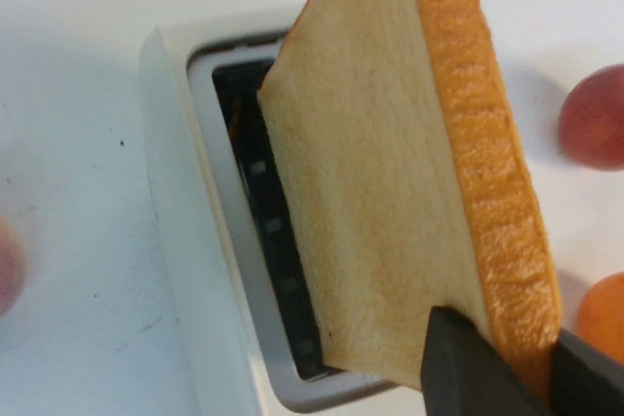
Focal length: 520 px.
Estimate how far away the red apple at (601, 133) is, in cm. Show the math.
Actual size: about 7.7 cm
Edge pixels: (601, 69), (601, 169)
Apparent size = 169 - 69 = 100 px
Distance = focal length * actual size / apparent size = 520 * 7.7 / 100 = 40.0 cm
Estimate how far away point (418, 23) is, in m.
0.10
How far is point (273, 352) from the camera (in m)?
0.19
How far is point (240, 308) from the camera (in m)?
0.20
